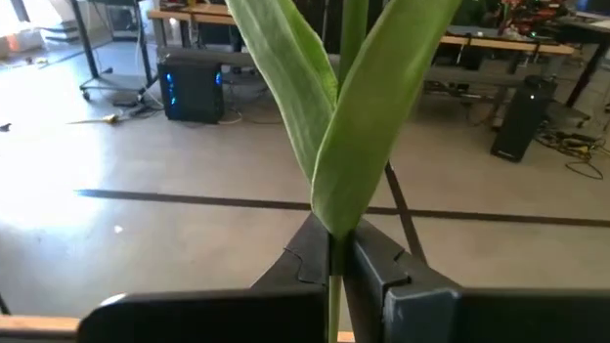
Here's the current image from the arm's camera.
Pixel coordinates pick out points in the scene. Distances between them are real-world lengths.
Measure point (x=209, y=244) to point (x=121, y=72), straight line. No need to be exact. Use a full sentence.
The distance from point (x=209, y=244) to point (x=121, y=72) is 103 inches.
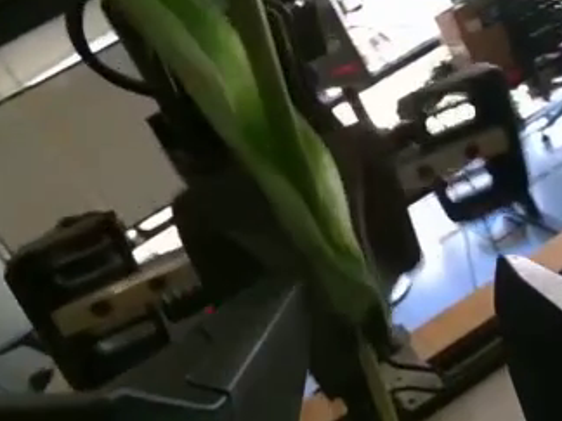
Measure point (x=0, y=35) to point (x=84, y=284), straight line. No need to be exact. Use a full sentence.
The distance from point (x=0, y=35) to point (x=84, y=284) is 139 inches.
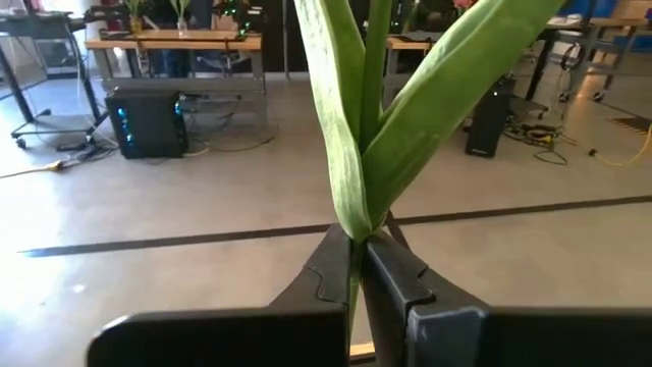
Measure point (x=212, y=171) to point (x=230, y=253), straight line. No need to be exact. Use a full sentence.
The distance from point (x=212, y=171) to point (x=230, y=253) is 37 inches.
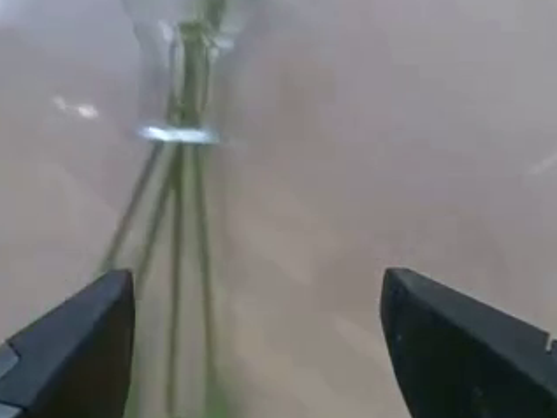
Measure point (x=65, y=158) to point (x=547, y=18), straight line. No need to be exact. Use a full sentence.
The distance from point (x=65, y=158) to point (x=547, y=18) is 10 inches.
